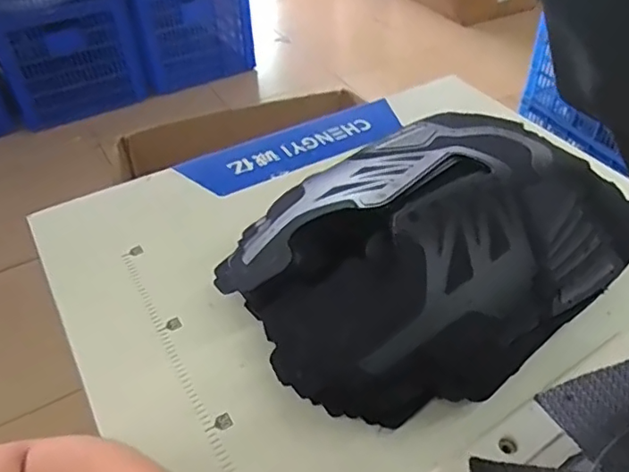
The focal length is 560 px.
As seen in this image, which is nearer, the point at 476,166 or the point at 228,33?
the point at 476,166

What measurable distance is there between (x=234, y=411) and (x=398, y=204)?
0.187 m

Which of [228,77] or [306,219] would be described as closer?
[306,219]

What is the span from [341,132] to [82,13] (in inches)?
68.27

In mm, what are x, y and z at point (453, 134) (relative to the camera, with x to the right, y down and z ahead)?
(122, -89, 489)

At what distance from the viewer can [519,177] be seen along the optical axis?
0.427 meters

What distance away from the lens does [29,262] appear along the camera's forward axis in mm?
1591

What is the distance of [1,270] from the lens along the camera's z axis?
5.158 feet

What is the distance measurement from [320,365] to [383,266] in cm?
7.9

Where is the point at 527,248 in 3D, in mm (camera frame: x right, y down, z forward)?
(147, 8, 382)

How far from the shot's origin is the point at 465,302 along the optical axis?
368 mm

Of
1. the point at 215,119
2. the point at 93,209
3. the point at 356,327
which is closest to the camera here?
the point at 356,327

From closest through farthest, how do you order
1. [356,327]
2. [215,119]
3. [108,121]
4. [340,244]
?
[356,327] < [340,244] < [215,119] < [108,121]

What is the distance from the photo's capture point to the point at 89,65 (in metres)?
2.140

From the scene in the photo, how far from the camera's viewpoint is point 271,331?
0.396 m

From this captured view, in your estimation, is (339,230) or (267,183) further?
(267,183)

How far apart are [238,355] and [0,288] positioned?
4.566 ft

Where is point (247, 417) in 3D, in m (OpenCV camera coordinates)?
(-0.047, 0.126, 0.395)

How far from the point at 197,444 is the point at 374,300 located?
0.496 feet

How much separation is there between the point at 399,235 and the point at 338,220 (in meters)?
0.050

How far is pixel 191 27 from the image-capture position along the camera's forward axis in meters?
2.355

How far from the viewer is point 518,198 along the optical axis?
411mm

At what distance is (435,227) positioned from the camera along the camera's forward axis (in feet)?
1.284
